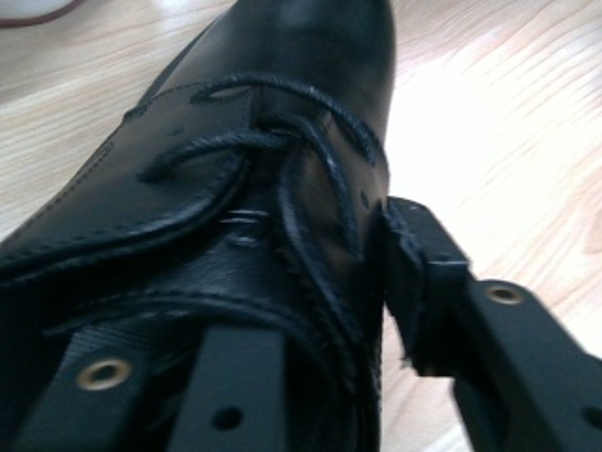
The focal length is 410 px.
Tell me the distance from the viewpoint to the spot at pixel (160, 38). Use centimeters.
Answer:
That's 19.8 centimeters.
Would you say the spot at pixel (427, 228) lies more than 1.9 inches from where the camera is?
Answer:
Yes.
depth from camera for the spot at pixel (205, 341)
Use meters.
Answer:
Roughly 0.061 meters.
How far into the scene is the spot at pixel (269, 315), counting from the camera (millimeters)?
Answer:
Looks like 64 millimeters.
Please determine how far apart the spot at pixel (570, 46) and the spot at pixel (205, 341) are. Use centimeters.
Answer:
Somewhere around 30.2 centimeters.
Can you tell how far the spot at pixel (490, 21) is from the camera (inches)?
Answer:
Its depth is about 9.8 inches.
